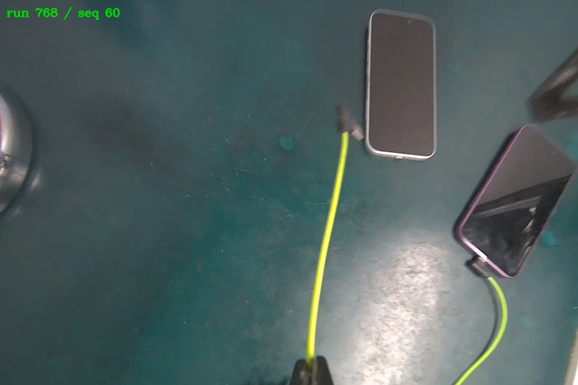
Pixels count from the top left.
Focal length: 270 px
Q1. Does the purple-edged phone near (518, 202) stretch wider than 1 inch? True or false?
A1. True

